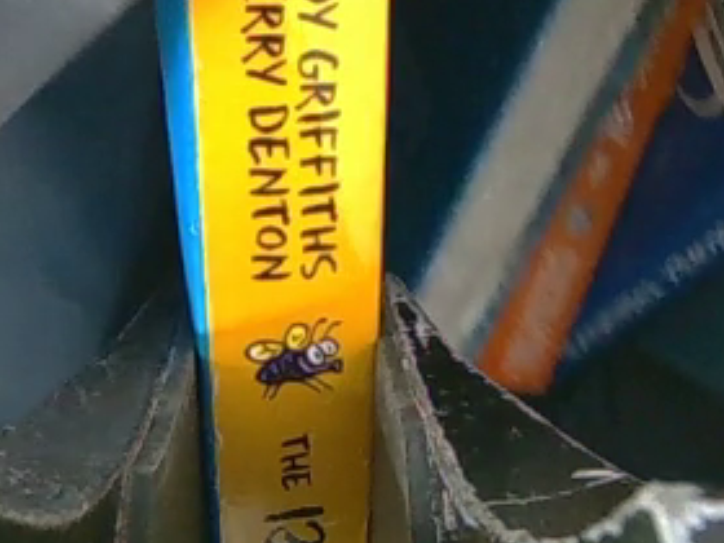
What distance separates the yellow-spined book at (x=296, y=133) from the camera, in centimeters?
Approximately 9.9 centimeters.
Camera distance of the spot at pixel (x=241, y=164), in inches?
About 3.9 inches.
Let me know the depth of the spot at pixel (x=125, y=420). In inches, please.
I'd say 3.6 inches.
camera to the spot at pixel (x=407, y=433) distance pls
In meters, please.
Maybe 0.093 meters.
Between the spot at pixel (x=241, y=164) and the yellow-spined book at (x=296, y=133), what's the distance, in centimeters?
Roughly 0.6 centimeters in a straight line.
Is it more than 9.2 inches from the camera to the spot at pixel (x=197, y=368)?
nope
